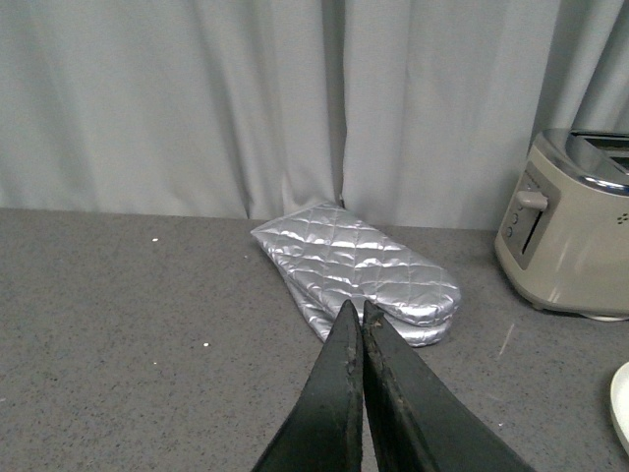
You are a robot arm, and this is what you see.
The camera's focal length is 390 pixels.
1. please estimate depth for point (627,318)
Point (627,318) sits about 477 mm away.
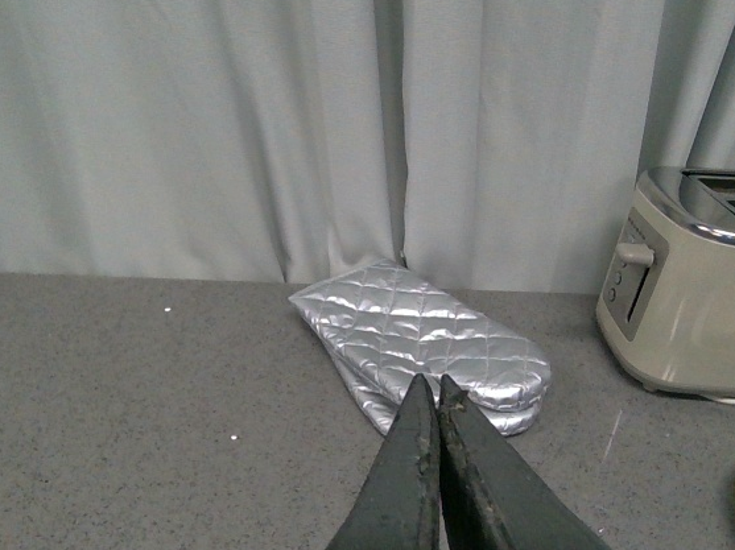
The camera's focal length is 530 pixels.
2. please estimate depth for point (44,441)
Point (44,441) sits about 450 mm away.
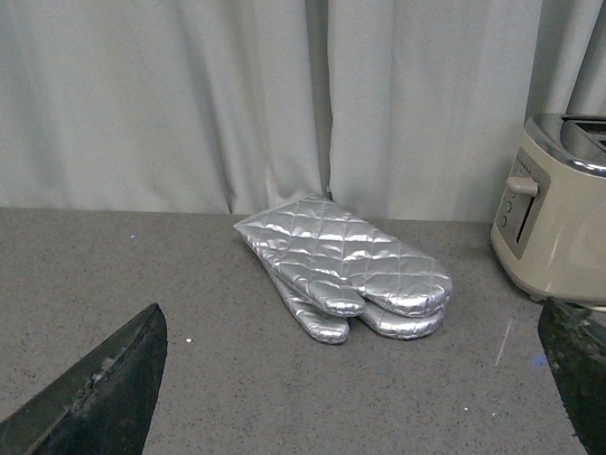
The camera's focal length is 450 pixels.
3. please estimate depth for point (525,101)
Point (525,101) sits about 571 mm away.
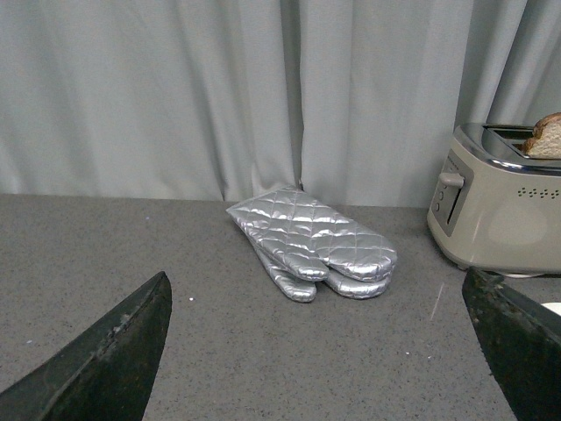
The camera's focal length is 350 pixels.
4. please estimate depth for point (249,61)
Point (249,61) sits about 537 mm away.
